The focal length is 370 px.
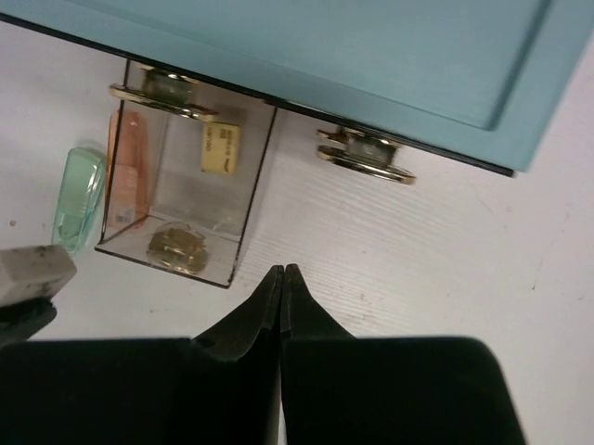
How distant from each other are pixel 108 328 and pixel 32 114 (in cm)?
17.4

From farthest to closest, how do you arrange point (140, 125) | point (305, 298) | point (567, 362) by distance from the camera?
point (567, 362)
point (140, 125)
point (305, 298)

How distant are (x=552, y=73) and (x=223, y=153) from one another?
0.179 metres

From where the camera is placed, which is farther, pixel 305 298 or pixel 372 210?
pixel 372 210

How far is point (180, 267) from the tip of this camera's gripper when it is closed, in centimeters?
11.0

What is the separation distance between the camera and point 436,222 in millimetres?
265

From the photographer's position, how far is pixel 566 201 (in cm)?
25.6

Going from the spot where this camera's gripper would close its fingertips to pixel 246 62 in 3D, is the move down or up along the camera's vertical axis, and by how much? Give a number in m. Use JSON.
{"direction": "up", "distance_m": 0.065}

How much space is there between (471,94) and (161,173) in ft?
0.714

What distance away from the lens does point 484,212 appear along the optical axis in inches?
10.27

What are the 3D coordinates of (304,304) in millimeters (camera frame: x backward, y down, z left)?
(-99, 21, -2)

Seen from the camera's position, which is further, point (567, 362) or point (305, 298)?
point (567, 362)

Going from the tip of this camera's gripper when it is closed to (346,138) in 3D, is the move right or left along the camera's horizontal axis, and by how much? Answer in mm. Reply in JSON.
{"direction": "right", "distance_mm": 23}

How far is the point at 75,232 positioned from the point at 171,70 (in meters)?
0.213

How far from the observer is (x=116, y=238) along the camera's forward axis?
10.93 inches

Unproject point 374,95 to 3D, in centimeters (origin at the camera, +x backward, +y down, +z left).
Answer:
(-10.5, -3.7, -2.2)

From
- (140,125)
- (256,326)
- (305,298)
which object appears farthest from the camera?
(140,125)

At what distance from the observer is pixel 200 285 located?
0.945 feet

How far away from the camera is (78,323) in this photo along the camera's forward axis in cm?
30.3

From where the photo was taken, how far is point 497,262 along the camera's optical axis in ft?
0.890

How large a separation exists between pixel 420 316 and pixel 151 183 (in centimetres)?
22.8

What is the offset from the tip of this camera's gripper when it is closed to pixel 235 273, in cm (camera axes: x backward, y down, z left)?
(-13.4, 1.8, 4.4)

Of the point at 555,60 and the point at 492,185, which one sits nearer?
the point at 555,60

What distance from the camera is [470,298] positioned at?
280mm

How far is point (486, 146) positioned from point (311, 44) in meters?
0.059

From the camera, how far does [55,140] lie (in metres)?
0.260

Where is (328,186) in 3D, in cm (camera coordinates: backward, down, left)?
(-26.1, -2.7, -2.1)
